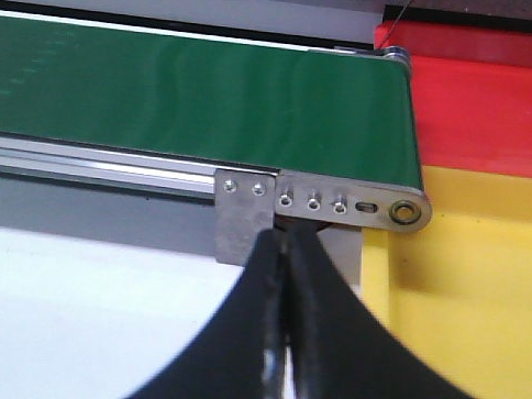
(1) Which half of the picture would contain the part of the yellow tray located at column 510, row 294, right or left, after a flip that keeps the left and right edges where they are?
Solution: Right
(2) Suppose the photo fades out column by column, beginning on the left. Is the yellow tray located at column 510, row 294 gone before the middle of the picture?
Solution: No
